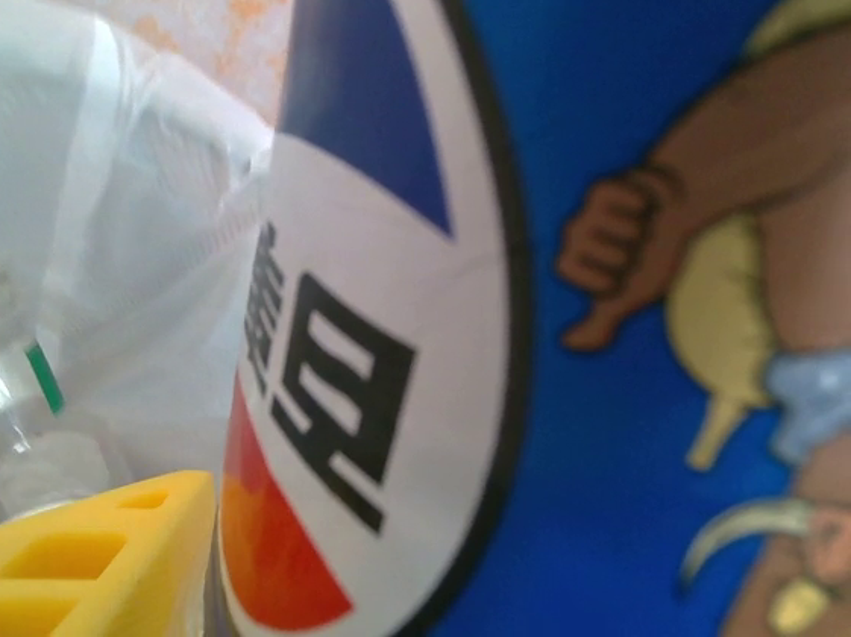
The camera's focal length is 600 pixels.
<question>The white bag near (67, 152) — depth? Use cm. Digits only.</question>
<answer>17.7</answer>
<question>I need to point straight at the white bag. How much left/right, how much up/down? Use cm.</question>
<answer>left 9.0 / up 2.8</answer>
